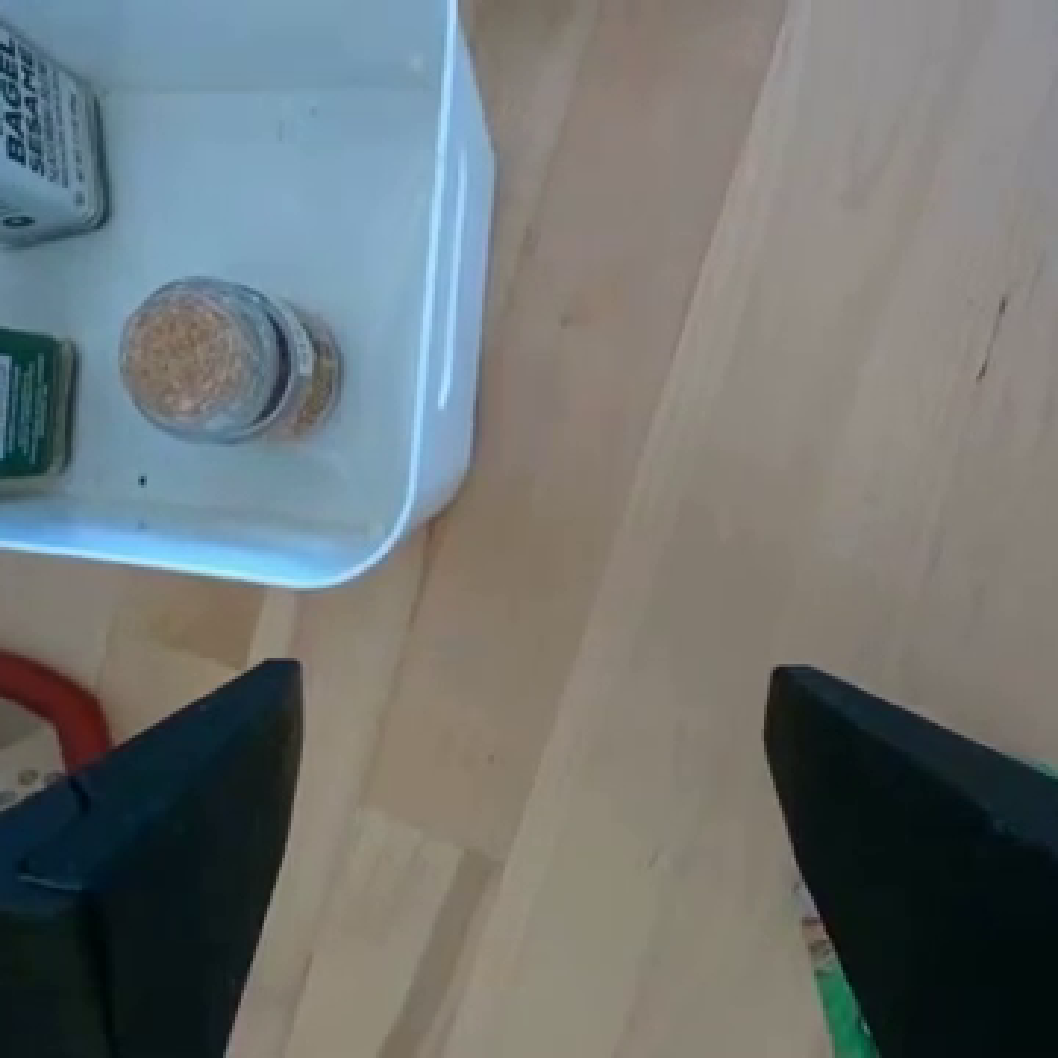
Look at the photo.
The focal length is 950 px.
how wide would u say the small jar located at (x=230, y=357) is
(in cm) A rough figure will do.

Around 4 centimetres.

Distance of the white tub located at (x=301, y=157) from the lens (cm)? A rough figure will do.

Around 27 centimetres.

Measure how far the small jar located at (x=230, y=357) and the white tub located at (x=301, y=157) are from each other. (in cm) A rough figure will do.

Around 9 centimetres.

